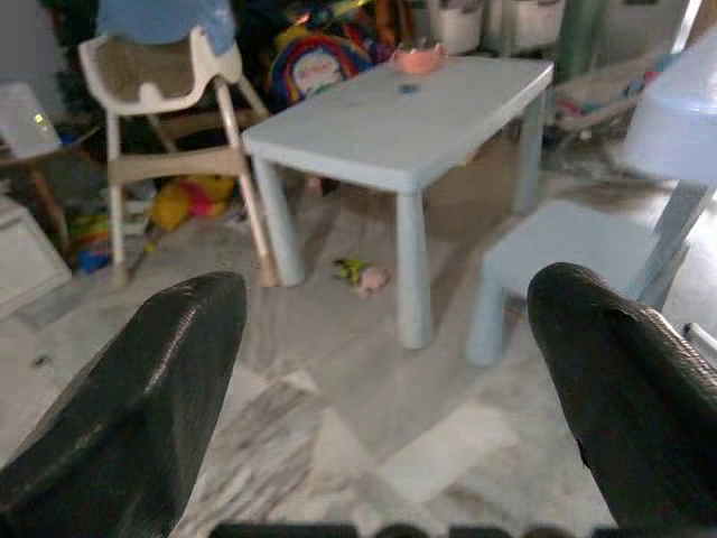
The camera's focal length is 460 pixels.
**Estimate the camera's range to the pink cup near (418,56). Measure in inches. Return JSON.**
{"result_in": 49.5}

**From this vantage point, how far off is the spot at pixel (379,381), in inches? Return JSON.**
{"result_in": 40.2}

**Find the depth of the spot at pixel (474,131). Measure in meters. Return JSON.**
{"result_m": 0.965}

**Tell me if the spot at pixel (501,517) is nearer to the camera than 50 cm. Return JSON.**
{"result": false}

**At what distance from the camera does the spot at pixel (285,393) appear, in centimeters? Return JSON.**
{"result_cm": 102.3}

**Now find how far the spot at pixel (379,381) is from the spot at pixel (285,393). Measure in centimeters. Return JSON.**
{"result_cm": 21.2}

